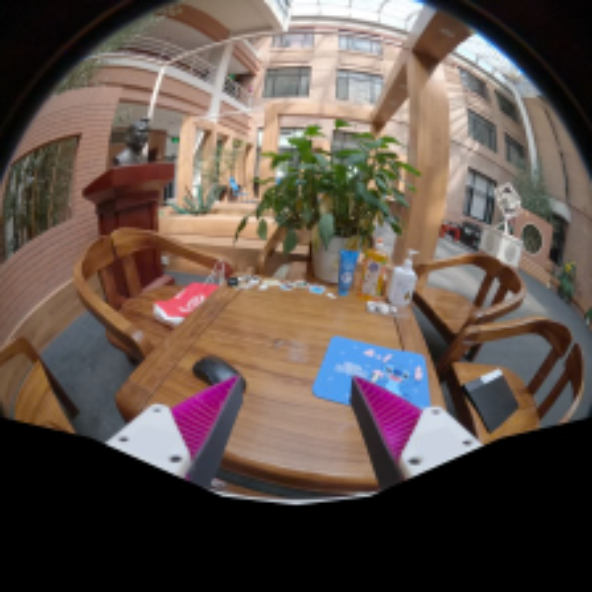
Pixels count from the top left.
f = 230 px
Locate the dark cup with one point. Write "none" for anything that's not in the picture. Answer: none
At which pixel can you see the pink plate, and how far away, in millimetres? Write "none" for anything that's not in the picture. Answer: none
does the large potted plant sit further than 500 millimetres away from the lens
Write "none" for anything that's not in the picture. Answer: yes
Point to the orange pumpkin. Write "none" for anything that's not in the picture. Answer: none
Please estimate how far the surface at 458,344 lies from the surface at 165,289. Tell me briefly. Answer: The surface at 165,289 lies at a distance from the surface at 458,344 of about 1396 millimetres.
